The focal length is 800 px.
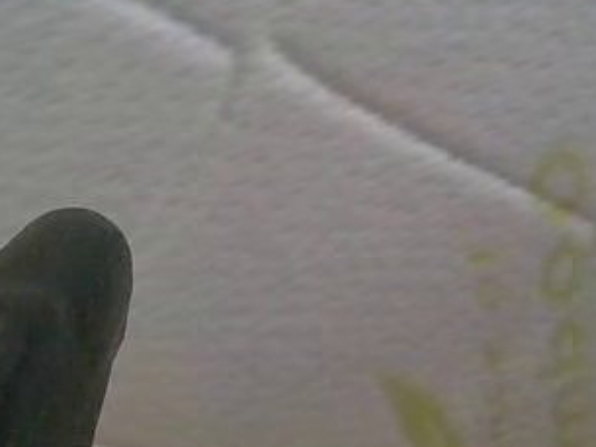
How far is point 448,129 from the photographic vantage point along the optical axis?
0.614ft

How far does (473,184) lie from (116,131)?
0.287 ft

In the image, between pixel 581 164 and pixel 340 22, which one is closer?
pixel 340 22

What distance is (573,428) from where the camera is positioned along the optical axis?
254 mm

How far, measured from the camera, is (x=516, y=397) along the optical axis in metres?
0.24

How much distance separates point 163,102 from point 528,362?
0.14 metres

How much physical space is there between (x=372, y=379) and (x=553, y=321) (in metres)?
0.06

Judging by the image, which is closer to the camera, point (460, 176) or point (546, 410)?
point (460, 176)

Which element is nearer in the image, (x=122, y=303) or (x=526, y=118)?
(x=122, y=303)

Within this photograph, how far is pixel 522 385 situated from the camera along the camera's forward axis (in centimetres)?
23.9

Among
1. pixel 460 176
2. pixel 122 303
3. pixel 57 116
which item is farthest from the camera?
pixel 460 176

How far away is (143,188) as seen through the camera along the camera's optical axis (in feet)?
0.58

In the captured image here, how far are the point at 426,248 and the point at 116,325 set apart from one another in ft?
0.40

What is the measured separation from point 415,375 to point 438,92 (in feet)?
0.29

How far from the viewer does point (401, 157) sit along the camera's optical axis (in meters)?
0.19

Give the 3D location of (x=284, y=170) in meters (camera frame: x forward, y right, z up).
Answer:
(0.184, -0.004, 0.012)

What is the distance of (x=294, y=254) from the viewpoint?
0.644ft

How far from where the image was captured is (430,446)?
0.24 metres

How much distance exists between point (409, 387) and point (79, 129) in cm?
12.0

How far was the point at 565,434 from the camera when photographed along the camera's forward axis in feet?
0.84

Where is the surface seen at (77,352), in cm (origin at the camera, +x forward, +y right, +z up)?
(8.0, -2.2, -1.3)

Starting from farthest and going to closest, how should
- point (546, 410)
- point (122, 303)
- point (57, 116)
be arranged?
1. point (546, 410)
2. point (57, 116)
3. point (122, 303)

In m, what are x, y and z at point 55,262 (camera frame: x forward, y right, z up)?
(0.083, -0.026, -0.004)
